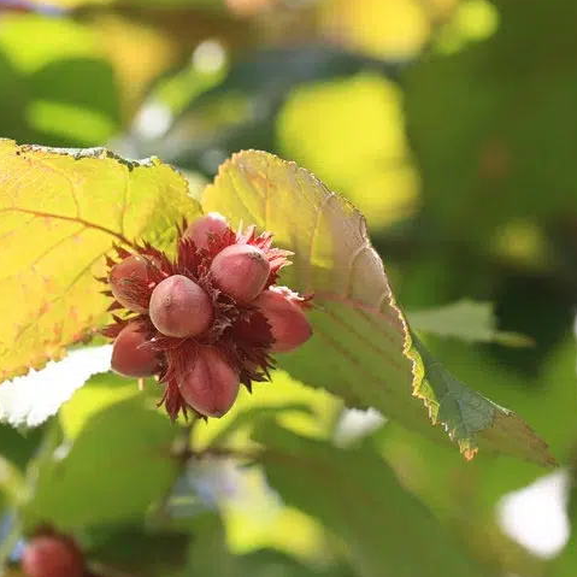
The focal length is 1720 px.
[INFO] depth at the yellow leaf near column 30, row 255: 16.7 inches.
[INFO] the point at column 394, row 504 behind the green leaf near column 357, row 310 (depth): 3.4 inches.
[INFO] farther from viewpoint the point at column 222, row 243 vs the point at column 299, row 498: The point at column 299, row 498.
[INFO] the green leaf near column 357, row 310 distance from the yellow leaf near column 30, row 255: 3.2 inches.
